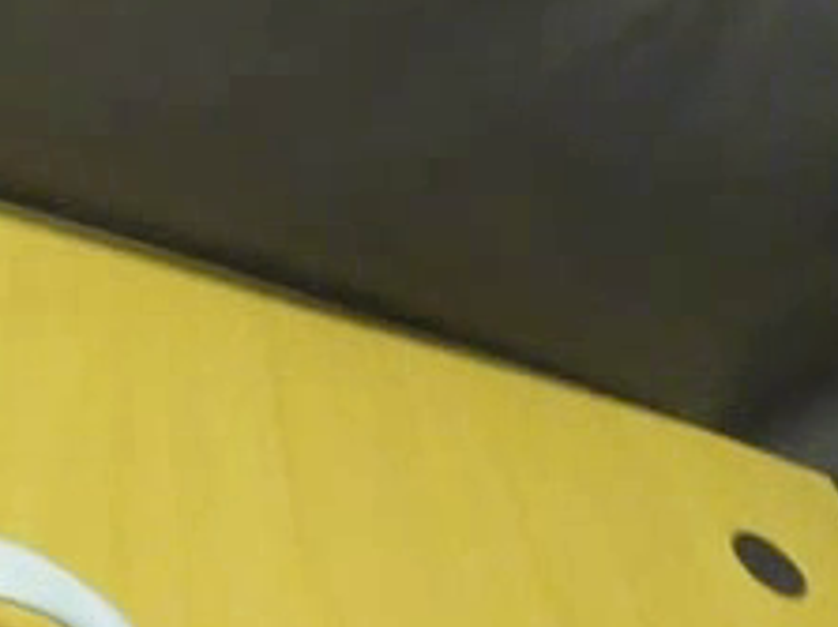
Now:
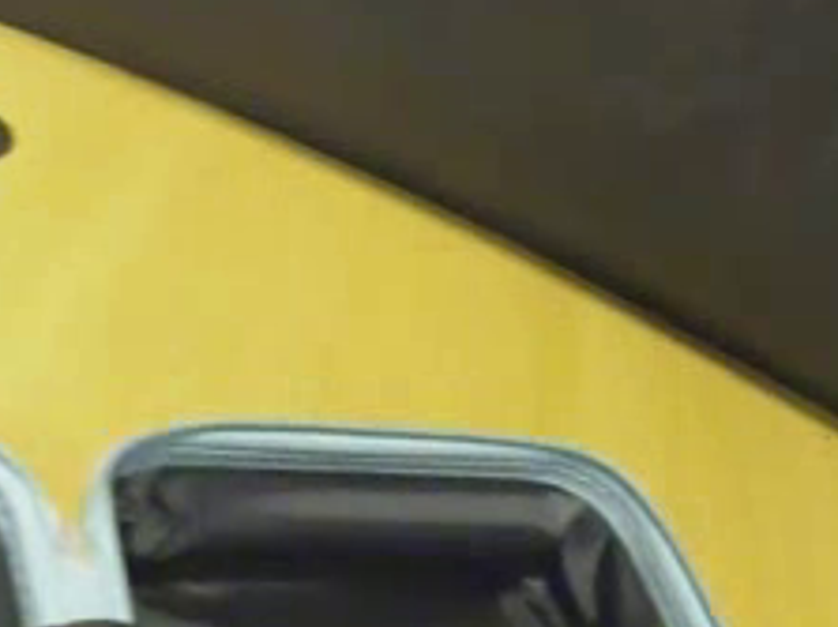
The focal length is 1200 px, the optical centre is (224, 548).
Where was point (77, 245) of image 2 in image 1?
out of view
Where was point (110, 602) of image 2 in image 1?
out of view
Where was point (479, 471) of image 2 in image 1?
out of view
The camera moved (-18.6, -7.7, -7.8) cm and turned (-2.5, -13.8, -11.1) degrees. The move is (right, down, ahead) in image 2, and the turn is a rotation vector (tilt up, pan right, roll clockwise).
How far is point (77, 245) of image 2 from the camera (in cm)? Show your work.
Same point in image 1: out of view, so can't triangulate
Depth by eye ≈ 54.1 cm
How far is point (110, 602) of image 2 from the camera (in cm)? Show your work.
Same point in image 1: out of view, so can't triangulate
Depth by eye ≈ 31.3 cm
